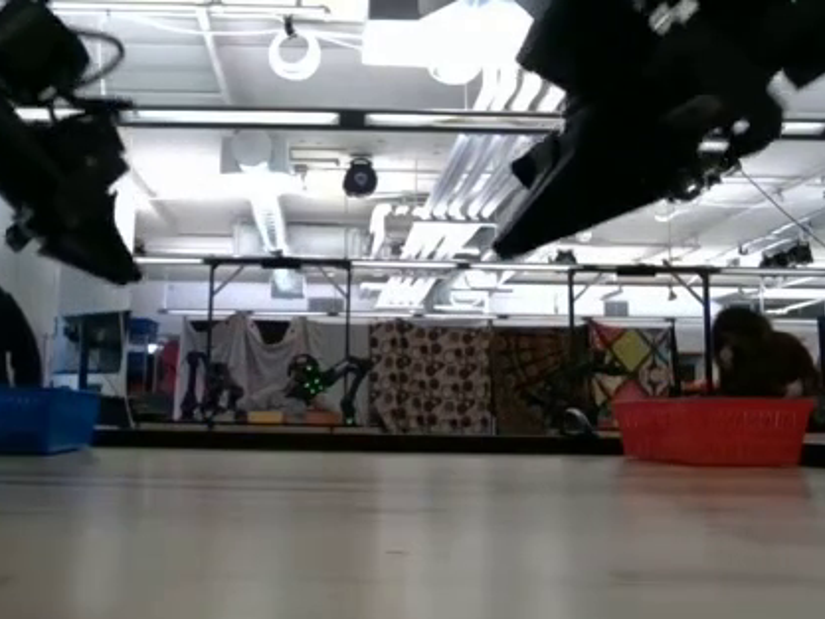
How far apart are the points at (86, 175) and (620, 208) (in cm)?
35.1
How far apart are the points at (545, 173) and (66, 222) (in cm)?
33.4
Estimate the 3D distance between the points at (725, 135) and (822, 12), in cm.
11.9
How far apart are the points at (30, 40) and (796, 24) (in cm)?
50.4
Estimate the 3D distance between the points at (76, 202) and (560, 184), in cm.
32.3
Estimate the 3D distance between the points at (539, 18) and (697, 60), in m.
0.106
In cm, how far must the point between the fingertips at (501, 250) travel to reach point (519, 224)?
1.6
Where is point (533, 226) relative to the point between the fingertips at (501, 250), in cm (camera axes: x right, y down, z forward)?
1.4, -1.1, -0.8
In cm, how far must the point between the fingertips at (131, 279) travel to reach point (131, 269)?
2.0
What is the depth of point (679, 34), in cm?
25.7
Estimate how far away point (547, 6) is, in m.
0.330
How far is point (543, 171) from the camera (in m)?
0.357
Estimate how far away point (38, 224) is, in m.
0.546
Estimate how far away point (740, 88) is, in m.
0.255
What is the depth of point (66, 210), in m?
0.460
